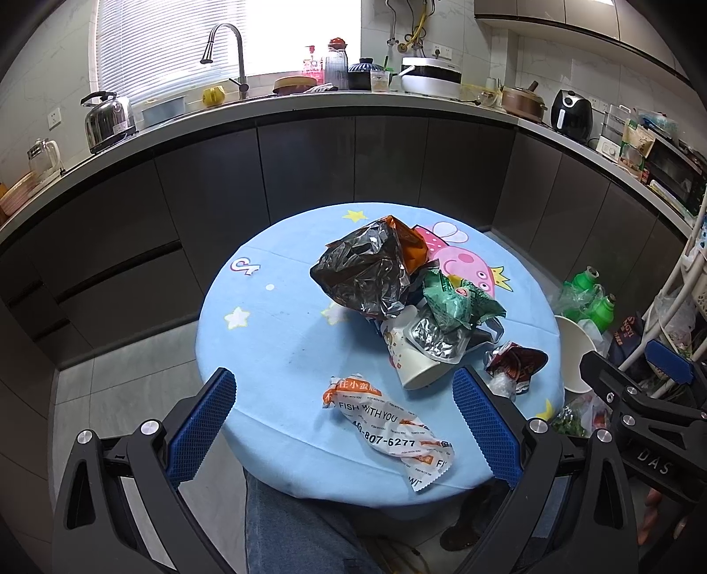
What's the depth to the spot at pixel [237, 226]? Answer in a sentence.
The spot at pixel [237, 226] lies at roughly 0.884 m from the camera.

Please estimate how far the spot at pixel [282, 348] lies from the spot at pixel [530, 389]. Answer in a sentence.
The direct distance between the spot at pixel [282, 348] and the spot at pixel [530, 389] works out to 0.318 m.

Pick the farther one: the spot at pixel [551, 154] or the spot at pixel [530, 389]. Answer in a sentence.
Seen from the camera, of the spot at pixel [551, 154] and the spot at pixel [530, 389] the further one is the spot at pixel [551, 154].

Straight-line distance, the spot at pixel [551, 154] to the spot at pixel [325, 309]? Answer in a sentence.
From the spot at pixel [551, 154] to the spot at pixel [325, 309] it is 1.473 m.

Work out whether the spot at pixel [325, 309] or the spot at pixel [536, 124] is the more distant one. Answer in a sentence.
Depth comparison of the spot at pixel [325, 309] and the spot at pixel [536, 124]: the farther is the spot at pixel [536, 124].

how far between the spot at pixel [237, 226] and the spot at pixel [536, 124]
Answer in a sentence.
Measured point to point, the spot at pixel [237, 226] and the spot at pixel [536, 124] are 1.556 m apart.

